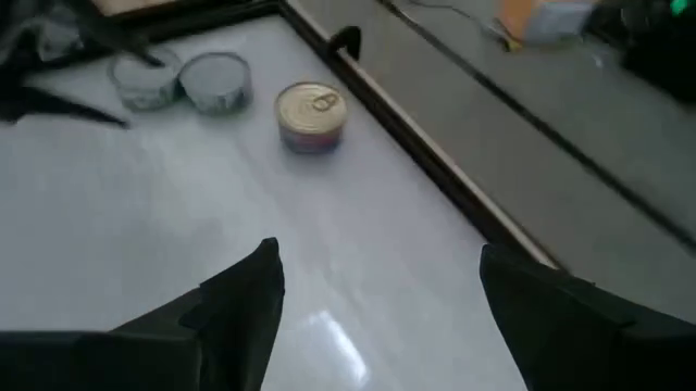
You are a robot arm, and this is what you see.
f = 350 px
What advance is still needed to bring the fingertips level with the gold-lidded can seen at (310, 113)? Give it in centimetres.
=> 31.6 centimetres or so.
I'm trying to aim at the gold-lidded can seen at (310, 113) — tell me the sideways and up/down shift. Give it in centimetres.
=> Shift 6.0 centimetres left and 0.4 centimetres up.
